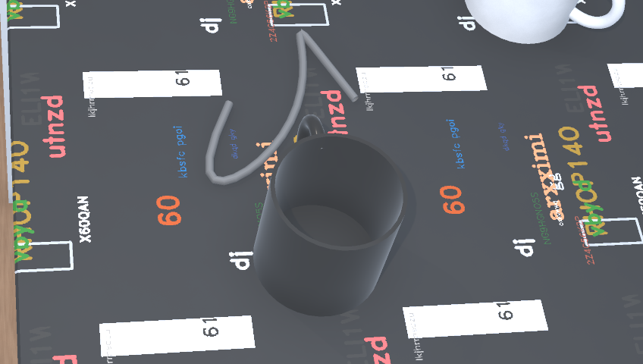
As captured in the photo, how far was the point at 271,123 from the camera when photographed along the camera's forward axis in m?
1.04

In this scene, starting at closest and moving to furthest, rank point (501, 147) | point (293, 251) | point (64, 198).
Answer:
point (293, 251)
point (64, 198)
point (501, 147)

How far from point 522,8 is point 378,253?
11.32 inches

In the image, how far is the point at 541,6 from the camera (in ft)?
3.57

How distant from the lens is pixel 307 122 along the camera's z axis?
37.60 inches

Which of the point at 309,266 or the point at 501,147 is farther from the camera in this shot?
the point at 501,147

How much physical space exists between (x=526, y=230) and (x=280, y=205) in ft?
0.62

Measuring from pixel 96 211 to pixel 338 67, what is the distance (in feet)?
0.76

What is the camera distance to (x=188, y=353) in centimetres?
92.8

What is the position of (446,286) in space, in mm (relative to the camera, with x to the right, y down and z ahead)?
(89, 75, 990)

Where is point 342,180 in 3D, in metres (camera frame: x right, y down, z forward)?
(0.015, -0.001, 0.974)

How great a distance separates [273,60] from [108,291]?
0.788 ft

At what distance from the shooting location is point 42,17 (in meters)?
1.06

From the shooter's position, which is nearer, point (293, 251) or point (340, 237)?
point (293, 251)

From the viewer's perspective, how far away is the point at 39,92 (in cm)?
102.3

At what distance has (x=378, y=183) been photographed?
3.121 feet

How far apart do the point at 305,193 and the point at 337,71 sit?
0.420 feet

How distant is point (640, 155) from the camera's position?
1084mm

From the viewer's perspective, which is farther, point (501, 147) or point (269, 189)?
point (501, 147)

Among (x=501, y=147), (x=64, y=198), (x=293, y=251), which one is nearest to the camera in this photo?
(x=293, y=251)

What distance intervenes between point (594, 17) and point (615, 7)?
1.16 inches

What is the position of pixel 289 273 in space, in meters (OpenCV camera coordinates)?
(-0.022, 0.061, 0.925)

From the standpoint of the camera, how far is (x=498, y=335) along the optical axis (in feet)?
3.20
